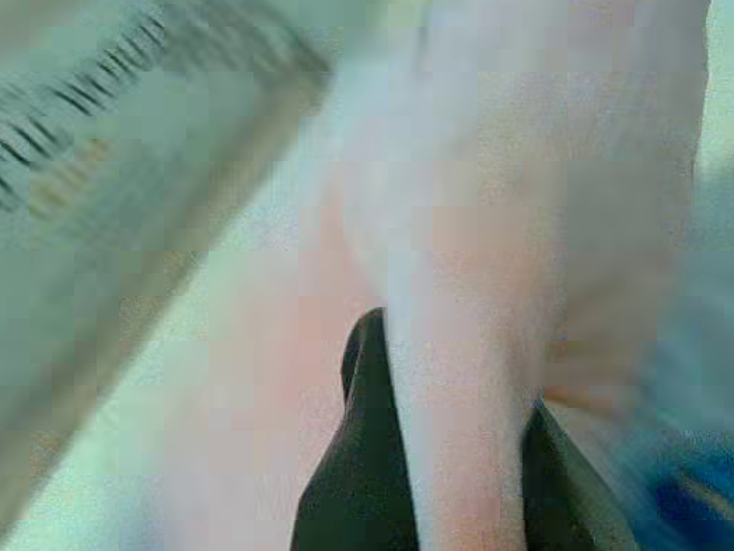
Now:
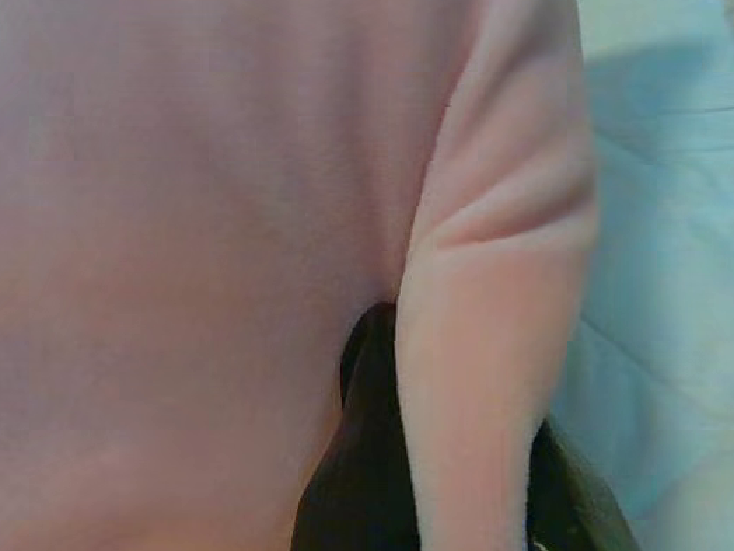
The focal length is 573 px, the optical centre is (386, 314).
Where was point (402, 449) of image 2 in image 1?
on the gripper
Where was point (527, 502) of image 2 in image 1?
on the gripper
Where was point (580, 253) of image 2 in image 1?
moved
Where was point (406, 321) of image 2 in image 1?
moved
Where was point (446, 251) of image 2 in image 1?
moved
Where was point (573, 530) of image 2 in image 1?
on the gripper
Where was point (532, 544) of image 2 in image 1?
on the gripper
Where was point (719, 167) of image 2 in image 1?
out of view
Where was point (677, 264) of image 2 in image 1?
out of view
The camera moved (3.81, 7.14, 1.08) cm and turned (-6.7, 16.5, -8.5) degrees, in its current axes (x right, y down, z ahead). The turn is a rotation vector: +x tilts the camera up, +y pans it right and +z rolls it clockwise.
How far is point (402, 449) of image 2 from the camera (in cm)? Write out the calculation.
Same point in image 1: it moves with the camera, so can't triangulate
Estimated depth ≈ 6.2 cm
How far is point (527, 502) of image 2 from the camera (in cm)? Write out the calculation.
Same point in image 1: it moves with the camera, so can't triangulate
Estimated depth ≈ 6.0 cm
